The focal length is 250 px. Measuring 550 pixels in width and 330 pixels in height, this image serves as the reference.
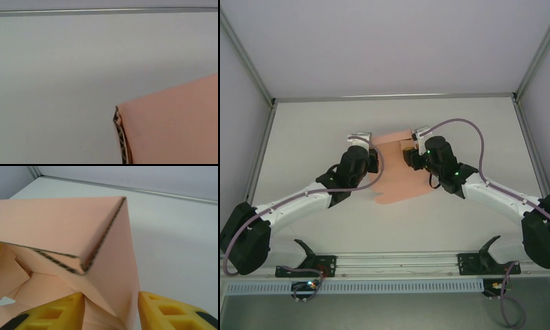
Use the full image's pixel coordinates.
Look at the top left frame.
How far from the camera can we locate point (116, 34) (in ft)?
1.50

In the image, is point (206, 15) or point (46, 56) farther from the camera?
point (206, 15)

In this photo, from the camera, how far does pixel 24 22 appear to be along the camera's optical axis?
1.512 ft

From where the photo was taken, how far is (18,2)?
0.49 metres

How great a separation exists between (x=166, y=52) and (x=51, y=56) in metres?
0.20

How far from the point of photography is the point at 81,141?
304 millimetres

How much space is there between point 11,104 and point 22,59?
87 millimetres

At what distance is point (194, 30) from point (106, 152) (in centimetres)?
32.2

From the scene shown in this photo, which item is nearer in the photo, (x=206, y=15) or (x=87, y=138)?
(x=87, y=138)

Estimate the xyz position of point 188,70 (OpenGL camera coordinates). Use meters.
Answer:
(0.134, 0.019, -0.406)

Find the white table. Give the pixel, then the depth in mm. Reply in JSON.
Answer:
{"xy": [27, 106], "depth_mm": 336}

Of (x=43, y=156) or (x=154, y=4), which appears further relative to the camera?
(x=154, y=4)

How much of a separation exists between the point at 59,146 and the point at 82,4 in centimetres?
32.0

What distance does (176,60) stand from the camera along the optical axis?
420 mm

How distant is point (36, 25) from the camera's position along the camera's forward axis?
0.46m

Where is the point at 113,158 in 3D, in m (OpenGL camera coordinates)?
(0.006, -0.092, -0.290)

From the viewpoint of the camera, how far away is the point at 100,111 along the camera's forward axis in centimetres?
33.8

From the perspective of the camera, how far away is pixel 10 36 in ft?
1.42
